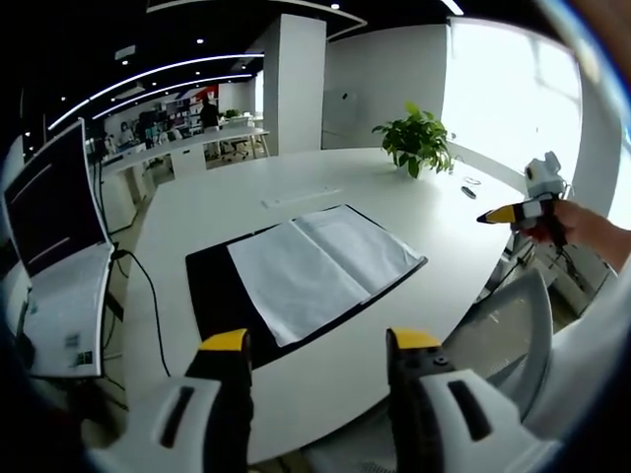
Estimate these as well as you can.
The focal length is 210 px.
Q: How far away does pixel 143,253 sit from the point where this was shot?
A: It's 42.7 cm away.
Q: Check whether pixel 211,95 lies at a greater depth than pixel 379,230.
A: Yes.
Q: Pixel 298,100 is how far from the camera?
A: Close to 249.6 cm.
